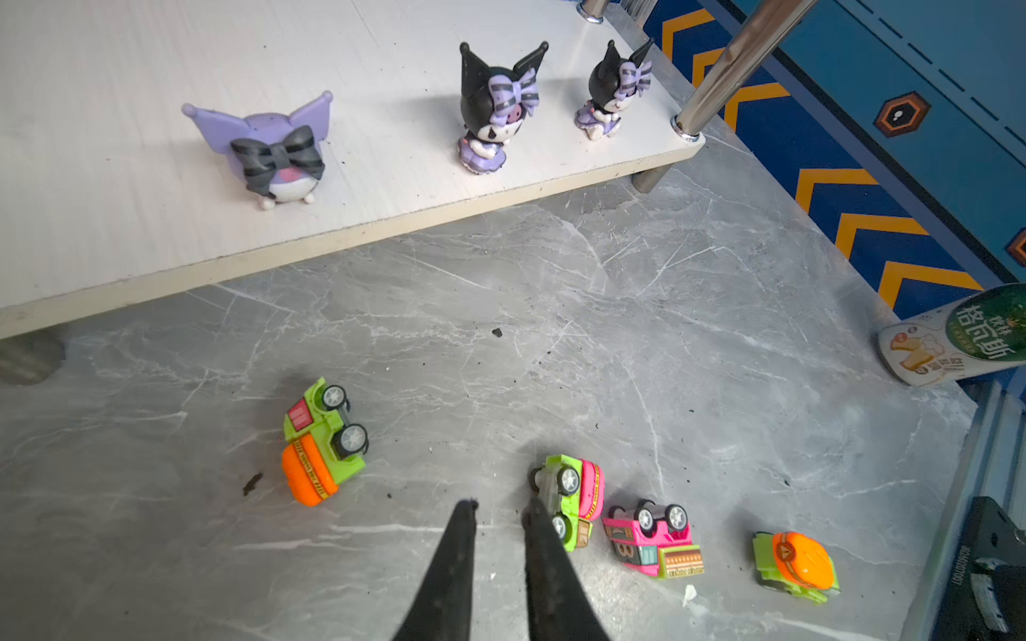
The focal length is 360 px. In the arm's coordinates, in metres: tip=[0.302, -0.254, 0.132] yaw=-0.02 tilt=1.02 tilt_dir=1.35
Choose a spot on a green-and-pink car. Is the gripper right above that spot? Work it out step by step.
Green-and-pink car: at (572, 494)
Spot straight below the gripper: (426, 528)
Gap right in the image ≈ 0.074 m
Gap up in the image ≈ 0.013 m
Image right, in the arm's axes = (cos(yaw), sin(yaw)) = (cos(-0.02), sin(-0.02)) = (1.000, -0.020)
Image up, in the arm's axes = (-sin(yaw), cos(yaw)) = (0.020, 1.000)
Move = gap right × image right + gap up × image up = 0.074 × (1.000, -0.020) + 0.013 × (0.020, 1.000) = (0.074, 0.012) m
Goal = tip + move = (0.302, -0.254) + (0.074, 0.012) = (0.376, -0.242) m
Distance to move = √(0.074² + 0.012²) = 0.075 m
Lined up (within 0.02 m)? 0.075 ≥ 0.02, so no
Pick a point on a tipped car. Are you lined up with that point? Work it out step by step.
Tipped car: at (325, 441)
Spot straight below the gripper: (426, 528)
Gap right in the image ≈ -0.056 m
Gap up in the image ≈ 0.034 m
Image right, in the arm's axes = (cos(yaw), sin(yaw)) = (cos(-0.02), sin(-0.02)) = (1.000, -0.020)
Image up, in the arm's axes = (-sin(yaw), cos(yaw)) = (0.020, 1.000)
Move = gap right × image right + gap up × image up = -0.056 × (1.000, -0.020) + 0.034 × (0.020, 1.000) = (-0.055, 0.035) m
Goal = tip + move = (0.302, -0.254) + (-0.055, 0.035) = (0.247, -0.219) m
Distance to move = √((-0.055)² + 0.035²) = 0.065 m
Lined up (within 0.02 m)? 0.065 ≥ 0.02, so no
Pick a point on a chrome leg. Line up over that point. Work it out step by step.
Chrome leg: at (738, 60)
Spot straight below the gripper: (426, 528)
Gap right in the image ≈ 0.193 m
Gap up in the image ≈ 0.295 m
Image right, in the arm's axes = (cos(yaw), sin(yaw)) = (cos(-0.02), sin(-0.02)) = (1.000, -0.020)
Image up, in the arm's axes = (-sin(yaw), cos(yaw)) = (0.020, 1.000)
Move = gap right × image right + gap up × image up = 0.193 × (1.000, -0.020) + 0.295 × (0.020, 1.000) = (0.199, 0.291) m
Goal = tip + move = (0.302, -0.254) + (0.199, 0.291) = (0.501, 0.037) m
Distance to move = √(0.199² + 0.291²) = 0.353 m
Lined up before moving (within 0.02 m)? 0.353 ≥ 0.02, so no
